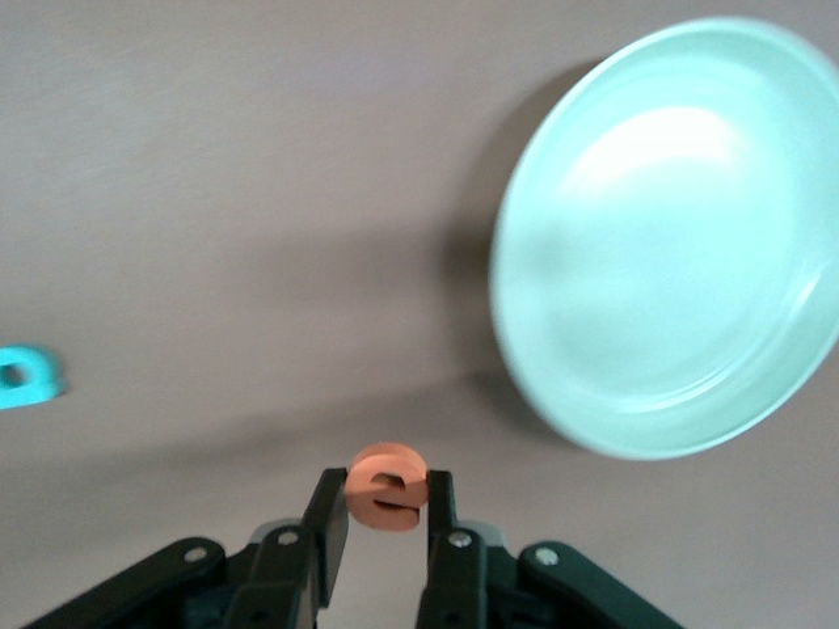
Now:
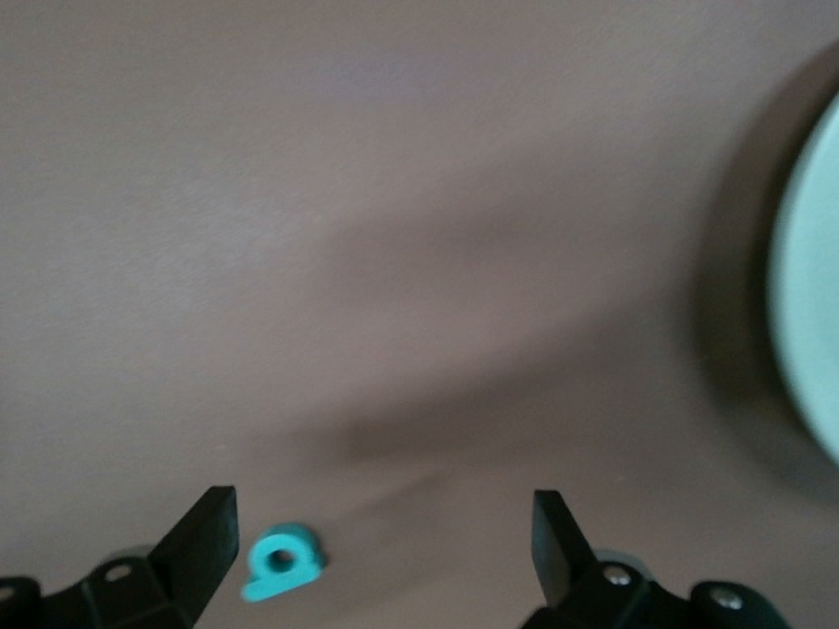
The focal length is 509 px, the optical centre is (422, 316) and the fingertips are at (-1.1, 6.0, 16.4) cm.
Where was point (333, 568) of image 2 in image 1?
[70, 397]
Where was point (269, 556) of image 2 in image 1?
[0, 371]
